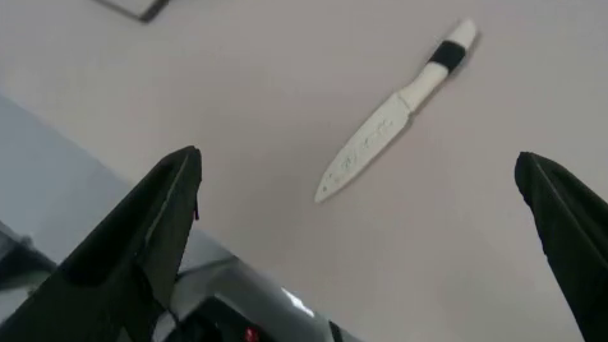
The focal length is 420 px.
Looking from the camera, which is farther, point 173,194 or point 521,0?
point 521,0

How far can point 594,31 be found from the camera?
0.338 metres

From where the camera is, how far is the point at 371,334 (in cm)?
29.9

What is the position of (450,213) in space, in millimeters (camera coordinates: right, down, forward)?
(111, 32, 313)

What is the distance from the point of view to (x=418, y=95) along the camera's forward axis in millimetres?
342

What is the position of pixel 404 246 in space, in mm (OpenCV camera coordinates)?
(75, 57, 313)

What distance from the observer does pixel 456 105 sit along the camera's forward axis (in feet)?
1.125

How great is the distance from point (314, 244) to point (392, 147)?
10.1 cm

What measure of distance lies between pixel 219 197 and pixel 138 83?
157 millimetres

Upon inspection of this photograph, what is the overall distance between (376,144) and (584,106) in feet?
0.547

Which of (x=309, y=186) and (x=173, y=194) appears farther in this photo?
(x=309, y=186)

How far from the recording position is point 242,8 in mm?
434

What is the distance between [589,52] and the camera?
0.332 meters

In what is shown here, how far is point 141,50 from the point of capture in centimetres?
44.3

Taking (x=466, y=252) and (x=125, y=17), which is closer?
(x=466, y=252)

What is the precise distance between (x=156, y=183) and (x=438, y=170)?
26.4cm

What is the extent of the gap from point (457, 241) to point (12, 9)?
55.7 centimetres

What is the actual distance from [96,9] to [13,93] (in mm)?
126

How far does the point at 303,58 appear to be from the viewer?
0.394m

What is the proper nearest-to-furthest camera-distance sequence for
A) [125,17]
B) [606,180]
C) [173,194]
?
[173,194] → [606,180] → [125,17]

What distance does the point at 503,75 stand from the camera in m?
0.343

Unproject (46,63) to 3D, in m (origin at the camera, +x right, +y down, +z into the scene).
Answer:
(-0.276, -0.116, 0.468)

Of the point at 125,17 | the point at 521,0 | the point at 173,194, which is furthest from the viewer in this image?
the point at 125,17
